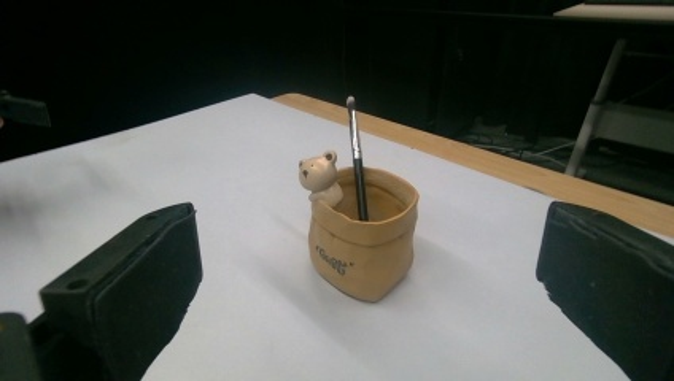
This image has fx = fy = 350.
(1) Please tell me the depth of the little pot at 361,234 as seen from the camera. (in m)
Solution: Roughly 0.224m
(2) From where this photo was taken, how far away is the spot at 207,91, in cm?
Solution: Roughly 100.5cm
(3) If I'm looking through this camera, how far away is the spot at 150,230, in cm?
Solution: Roughly 7.3cm
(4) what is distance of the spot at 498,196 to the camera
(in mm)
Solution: Roughly 374mm
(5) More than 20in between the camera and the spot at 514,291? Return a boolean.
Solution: False
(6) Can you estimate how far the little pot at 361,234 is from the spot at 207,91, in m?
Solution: Roughly 0.929m
